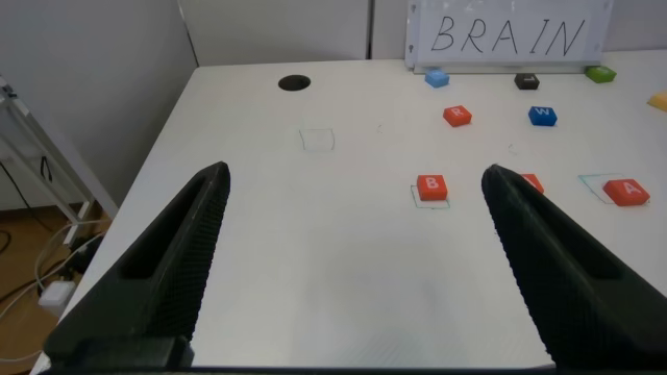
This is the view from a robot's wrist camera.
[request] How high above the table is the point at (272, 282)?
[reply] 0.000 m
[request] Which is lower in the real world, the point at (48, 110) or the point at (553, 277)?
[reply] the point at (48, 110)
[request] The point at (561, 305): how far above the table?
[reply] 0.224 m
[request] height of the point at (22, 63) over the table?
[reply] 0.137 m
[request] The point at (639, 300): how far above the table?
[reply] 0.234 m
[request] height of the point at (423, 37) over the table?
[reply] 0.056 m
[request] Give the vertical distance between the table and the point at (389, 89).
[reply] 0.000 m
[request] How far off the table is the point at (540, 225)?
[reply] 0.230 m
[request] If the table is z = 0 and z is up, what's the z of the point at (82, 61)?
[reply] 0.105 m
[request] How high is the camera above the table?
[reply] 0.302 m
